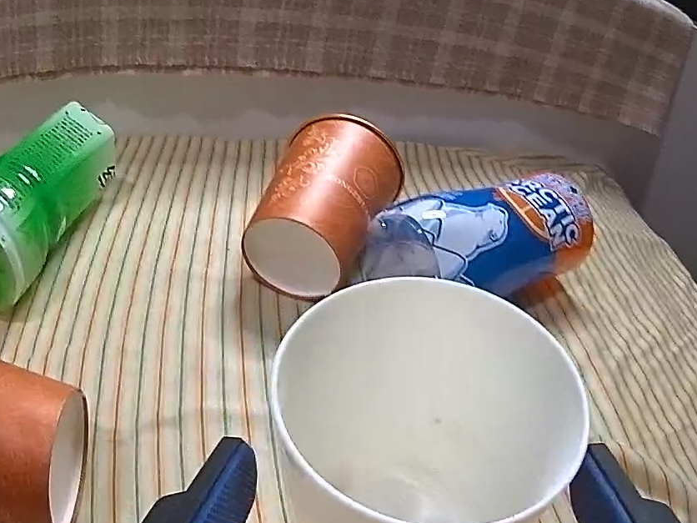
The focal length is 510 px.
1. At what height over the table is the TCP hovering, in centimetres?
7.0 cm
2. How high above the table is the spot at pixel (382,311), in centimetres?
8.4 cm
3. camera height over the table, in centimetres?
18.3 cm
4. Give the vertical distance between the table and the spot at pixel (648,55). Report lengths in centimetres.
13.4 cm
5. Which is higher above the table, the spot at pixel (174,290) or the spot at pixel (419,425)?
the spot at pixel (419,425)
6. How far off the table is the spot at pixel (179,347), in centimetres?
0.0 cm
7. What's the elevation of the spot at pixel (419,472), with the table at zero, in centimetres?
2.5 cm
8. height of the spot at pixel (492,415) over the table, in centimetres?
6.3 cm
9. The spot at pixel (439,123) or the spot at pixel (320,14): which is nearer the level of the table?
the spot at pixel (439,123)
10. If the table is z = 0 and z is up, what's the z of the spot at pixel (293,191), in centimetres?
5.2 cm
